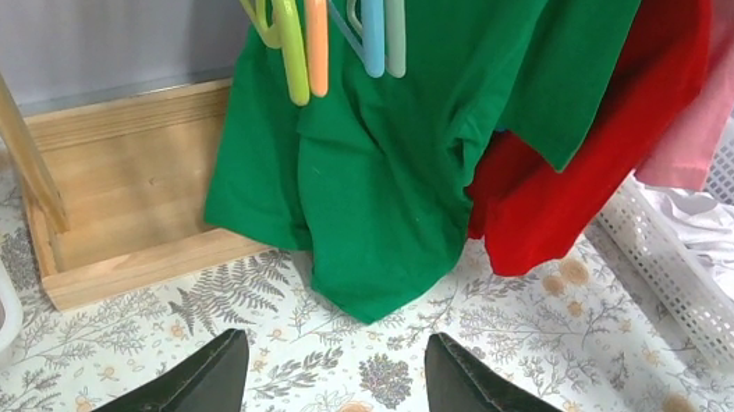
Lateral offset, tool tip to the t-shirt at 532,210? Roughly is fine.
0.19 m to the right
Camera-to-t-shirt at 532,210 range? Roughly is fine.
0.53 m
